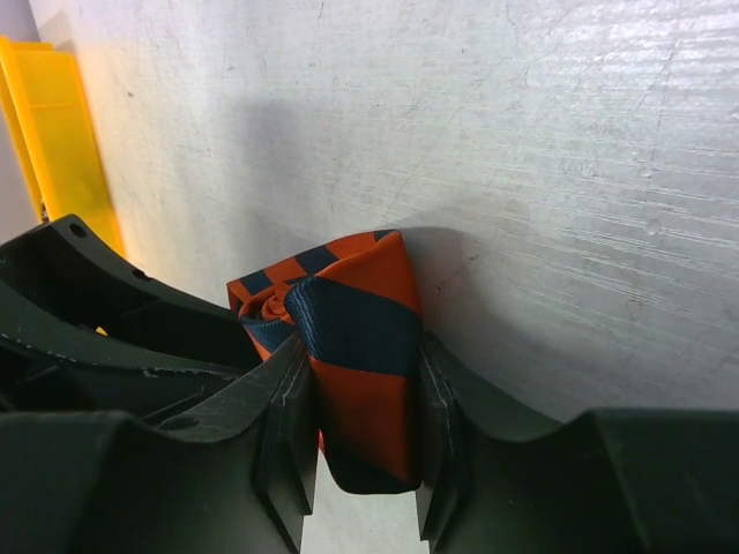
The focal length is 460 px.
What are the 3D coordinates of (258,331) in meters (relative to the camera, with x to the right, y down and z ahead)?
(-0.036, 0.019, 0.152)

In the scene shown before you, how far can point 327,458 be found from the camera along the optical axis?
126 mm

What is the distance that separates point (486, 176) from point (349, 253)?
59mm

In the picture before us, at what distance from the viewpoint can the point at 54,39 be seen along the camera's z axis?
0.525 meters

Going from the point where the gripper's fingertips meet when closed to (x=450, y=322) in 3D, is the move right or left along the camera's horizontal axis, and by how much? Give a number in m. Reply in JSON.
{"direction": "right", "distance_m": 0.029}

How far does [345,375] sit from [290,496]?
32mm

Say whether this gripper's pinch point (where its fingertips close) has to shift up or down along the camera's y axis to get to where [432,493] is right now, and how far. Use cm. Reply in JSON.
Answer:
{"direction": "down", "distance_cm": 3.2}

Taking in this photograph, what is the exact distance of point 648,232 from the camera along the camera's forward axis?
91mm

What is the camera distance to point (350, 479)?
12.4cm

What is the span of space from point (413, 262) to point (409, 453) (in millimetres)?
58

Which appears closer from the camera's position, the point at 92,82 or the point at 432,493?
the point at 432,493

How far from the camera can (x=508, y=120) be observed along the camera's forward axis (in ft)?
0.355

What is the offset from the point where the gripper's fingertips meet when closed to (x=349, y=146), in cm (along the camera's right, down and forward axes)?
(-0.3, -6.4, 0.8)

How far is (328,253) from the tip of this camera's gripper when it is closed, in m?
0.036

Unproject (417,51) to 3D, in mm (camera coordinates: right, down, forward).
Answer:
(14, -61, 123)

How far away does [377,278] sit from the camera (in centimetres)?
12.4

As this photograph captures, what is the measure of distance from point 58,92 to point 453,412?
54.6 centimetres

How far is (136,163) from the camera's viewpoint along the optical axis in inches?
15.13

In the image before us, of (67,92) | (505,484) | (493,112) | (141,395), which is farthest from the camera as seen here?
(67,92)

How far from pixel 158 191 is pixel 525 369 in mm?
326

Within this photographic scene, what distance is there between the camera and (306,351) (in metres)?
0.119

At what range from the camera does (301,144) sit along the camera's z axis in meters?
0.180

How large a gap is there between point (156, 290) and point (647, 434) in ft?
0.670

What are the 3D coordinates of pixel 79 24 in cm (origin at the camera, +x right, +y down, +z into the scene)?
(-26.5, -23.1, 41.3)

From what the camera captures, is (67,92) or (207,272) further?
(67,92)

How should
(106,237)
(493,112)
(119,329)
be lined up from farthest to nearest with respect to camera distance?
(106,237) → (119,329) → (493,112)
